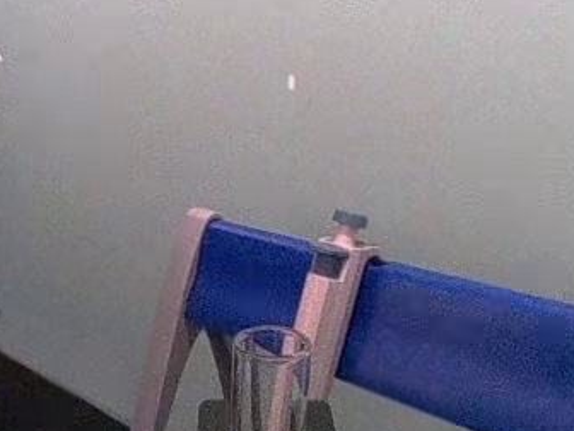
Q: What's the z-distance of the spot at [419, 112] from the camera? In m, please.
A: Maybe 0.460 metres.
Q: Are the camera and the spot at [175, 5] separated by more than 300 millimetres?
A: yes
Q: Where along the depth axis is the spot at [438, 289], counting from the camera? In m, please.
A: It's roughly 0.346 metres from the lens.
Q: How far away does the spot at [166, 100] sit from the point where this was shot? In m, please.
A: About 0.607 metres.
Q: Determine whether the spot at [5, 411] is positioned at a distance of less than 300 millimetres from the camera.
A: no
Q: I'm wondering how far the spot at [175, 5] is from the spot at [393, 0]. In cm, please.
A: It's about 21.6 centimetres.
